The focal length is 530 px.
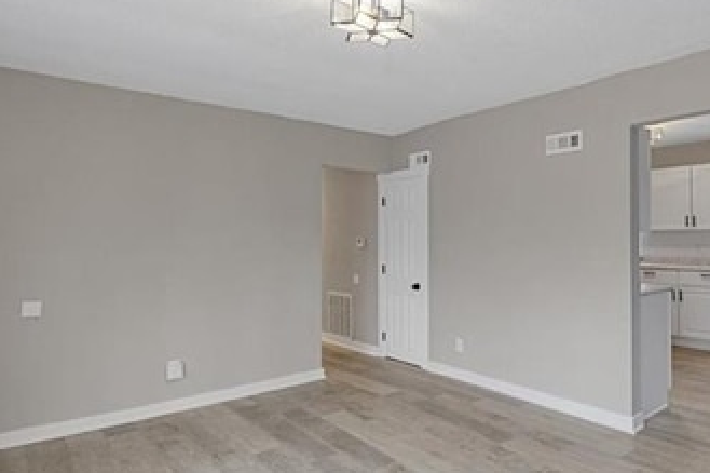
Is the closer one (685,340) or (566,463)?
(566,463)

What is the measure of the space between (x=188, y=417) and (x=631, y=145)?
3884mm

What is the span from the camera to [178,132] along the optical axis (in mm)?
4515

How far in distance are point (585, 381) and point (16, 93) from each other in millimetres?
4530

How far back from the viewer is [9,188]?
3.91 metres

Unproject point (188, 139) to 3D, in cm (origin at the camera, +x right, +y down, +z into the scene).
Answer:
(-130, -78, 457)

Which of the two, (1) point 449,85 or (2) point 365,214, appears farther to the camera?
(2) point 365,214

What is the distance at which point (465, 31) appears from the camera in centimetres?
298

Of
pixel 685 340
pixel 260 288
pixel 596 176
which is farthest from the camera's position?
pixel 685 340

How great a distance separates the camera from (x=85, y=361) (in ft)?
13.5

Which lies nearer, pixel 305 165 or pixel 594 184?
pixel 594 184

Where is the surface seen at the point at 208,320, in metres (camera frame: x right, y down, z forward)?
(-1.18, 0.72, 4.61)

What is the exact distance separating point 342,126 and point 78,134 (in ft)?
7.59

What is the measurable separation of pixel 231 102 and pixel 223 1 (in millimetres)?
1925

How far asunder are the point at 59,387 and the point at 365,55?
3.15 m

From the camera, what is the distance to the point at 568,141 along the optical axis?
156 inches

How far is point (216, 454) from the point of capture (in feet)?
11.4

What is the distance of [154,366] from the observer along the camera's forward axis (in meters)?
4.36

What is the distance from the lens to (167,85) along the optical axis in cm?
422

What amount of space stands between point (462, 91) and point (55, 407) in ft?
12.5

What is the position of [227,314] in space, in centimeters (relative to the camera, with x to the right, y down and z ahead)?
(-105, 68, 470)

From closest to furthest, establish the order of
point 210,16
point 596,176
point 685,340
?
point 210,16 → point 596,176 → point 685,340

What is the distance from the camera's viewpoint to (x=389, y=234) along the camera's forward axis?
5927 millimetres
